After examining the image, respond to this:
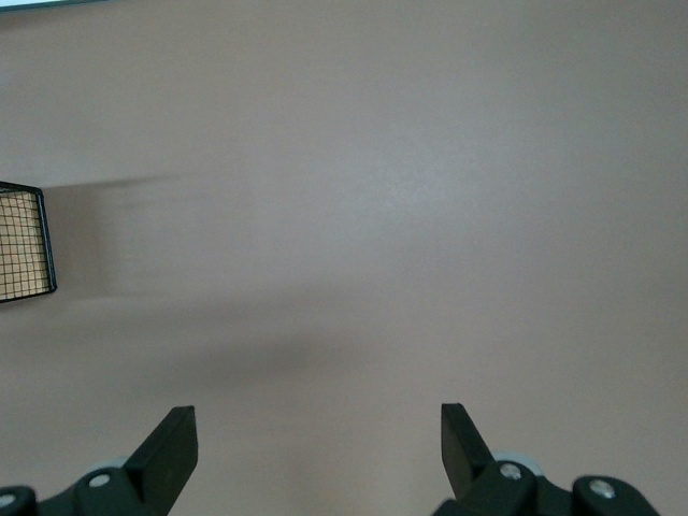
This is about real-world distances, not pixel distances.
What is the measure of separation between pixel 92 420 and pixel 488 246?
0.670 metres

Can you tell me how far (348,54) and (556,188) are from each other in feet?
1.198

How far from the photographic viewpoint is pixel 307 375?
0.639 metres

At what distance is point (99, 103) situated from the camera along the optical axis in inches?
24.12

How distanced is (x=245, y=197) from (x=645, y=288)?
61.9 cm

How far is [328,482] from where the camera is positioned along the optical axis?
652mm

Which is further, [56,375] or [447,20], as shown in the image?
[56,375]

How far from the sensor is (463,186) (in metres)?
0.617

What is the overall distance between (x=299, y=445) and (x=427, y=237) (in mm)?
379

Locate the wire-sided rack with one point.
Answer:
(23, 242)

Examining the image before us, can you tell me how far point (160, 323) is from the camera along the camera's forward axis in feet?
2.084

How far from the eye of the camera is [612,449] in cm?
64.4

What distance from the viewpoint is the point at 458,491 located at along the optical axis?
5.19 inches

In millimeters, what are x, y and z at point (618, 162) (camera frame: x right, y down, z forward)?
(404, -144, 612)

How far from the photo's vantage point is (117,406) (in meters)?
0.645

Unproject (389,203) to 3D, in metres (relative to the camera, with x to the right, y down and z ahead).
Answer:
(0.064, -0.083, 0.620)
